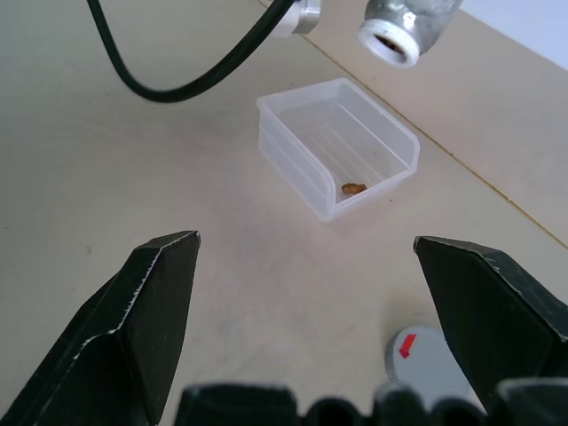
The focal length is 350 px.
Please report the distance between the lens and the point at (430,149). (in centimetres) 35.4
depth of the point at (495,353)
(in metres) 0.069
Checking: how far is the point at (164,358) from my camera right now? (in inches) 2.9
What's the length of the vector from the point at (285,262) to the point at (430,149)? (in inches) 8.4
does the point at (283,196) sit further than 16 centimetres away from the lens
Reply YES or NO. YES
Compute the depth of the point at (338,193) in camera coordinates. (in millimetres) 287
